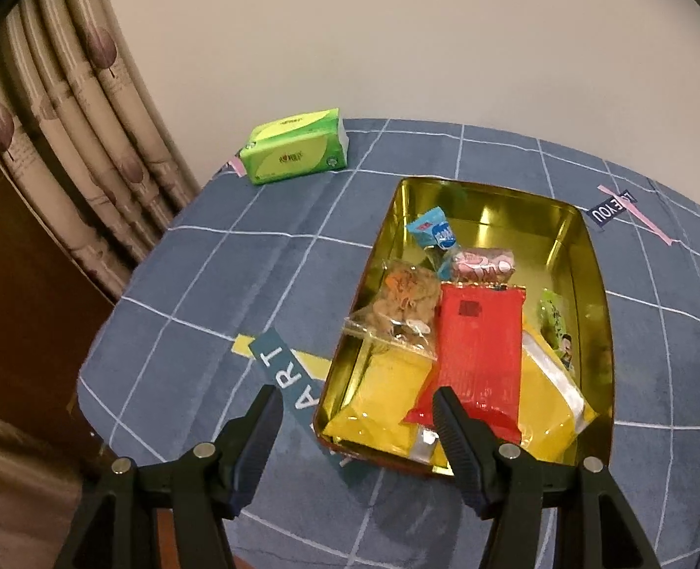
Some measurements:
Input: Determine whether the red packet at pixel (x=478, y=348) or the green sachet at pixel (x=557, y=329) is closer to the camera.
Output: The red packet
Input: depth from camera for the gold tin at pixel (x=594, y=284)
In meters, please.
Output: 0.175 m
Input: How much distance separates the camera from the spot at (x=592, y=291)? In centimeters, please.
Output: 17.7 cm
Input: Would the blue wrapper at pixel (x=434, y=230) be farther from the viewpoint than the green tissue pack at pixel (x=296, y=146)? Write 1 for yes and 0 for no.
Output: 0
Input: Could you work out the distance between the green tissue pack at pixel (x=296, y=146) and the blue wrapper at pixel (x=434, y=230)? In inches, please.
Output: 8.6 in
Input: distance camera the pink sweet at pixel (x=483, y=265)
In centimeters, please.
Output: 21.3 cm
